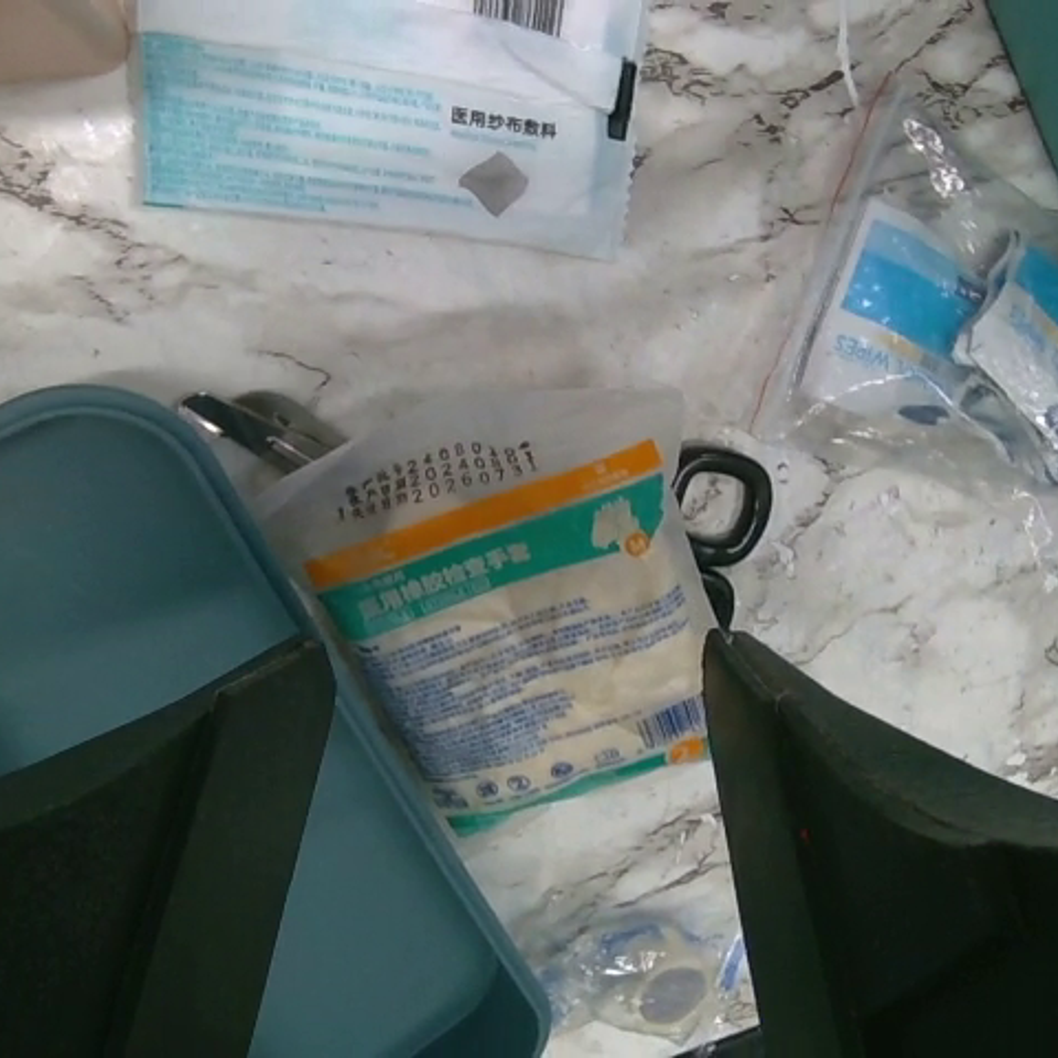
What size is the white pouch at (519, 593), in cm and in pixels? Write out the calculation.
True span ≈ 7.8 cm
Edge pixels: (351, 646), (686, 542)
Span in the image = √((686 - 351)² + (646 - 542)²) = 351 px
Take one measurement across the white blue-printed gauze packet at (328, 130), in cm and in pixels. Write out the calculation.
True span ≈ 9.8 cm
Edge pixels: (142, 130), (631, 130)
Span in the image = 631 - 142 = 489 px
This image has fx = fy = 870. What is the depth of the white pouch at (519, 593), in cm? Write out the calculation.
Depth = focal length × true span / span in the image = 870 × 7.8 / 351 = 19.3 cm
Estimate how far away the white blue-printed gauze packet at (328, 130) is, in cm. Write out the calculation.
Depth = focal length × true span / span in the image = 870 × 9.8 / 489 = 17.4 cm
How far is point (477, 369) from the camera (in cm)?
19.7
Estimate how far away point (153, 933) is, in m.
0.081
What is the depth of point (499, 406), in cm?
18.5
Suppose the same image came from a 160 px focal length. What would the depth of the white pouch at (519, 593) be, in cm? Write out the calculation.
Depth = focal length × true span / span in the image = 160 × 7.8 / 351 = 3.6 cm
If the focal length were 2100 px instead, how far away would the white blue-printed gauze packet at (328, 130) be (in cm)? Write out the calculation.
Depth = focal length × true span / span in the image = 2100 × 9.8 / 489 = 42.1 cm
